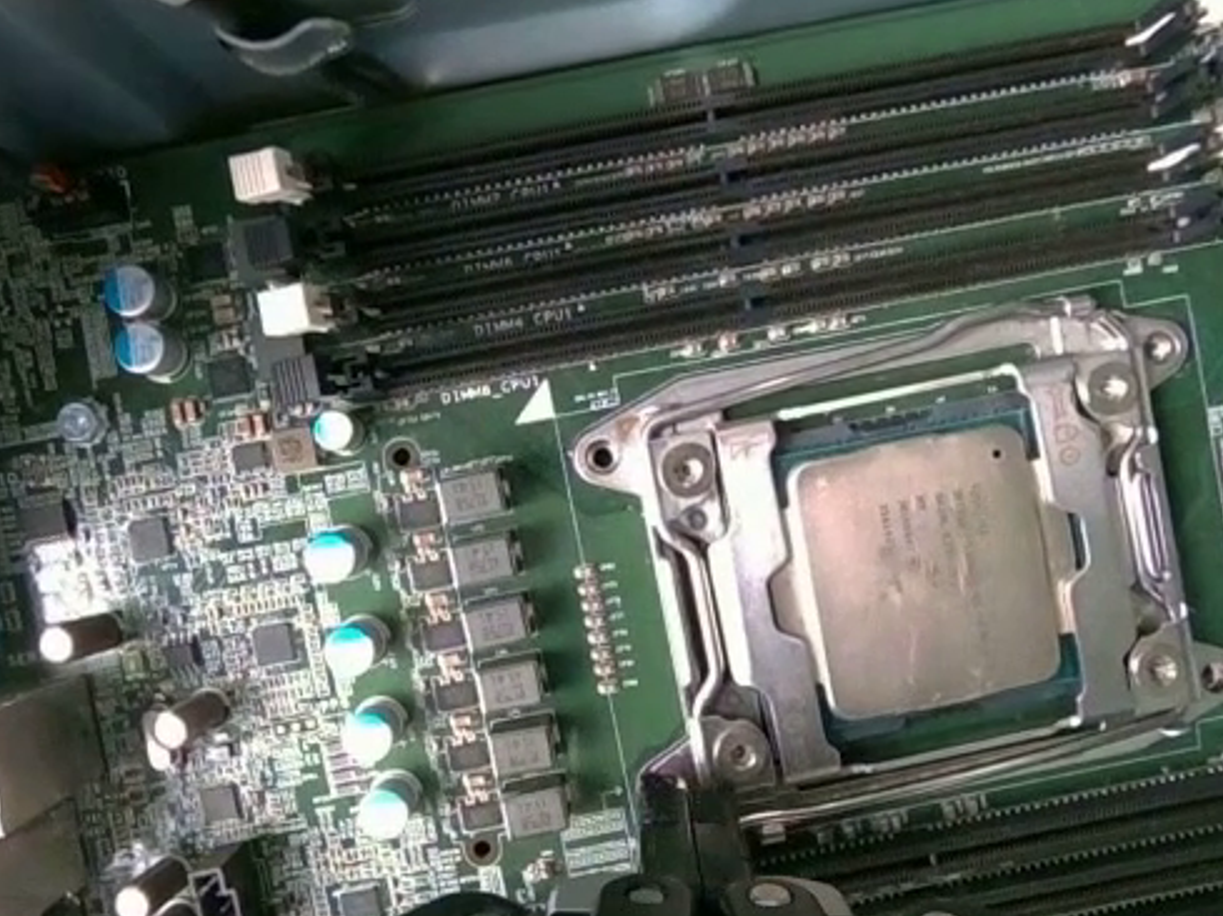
Prompt: i need the depth for the cpu
I need it in centimeters. Format: JSON
Response: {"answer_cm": 15.9}

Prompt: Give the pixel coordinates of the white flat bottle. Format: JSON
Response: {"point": null}

Prompt: Give a pixel on the motherboard, and its distance along the optical axis in centimeters. Format: JSON
Response: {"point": [216, 274], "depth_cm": 16.3}

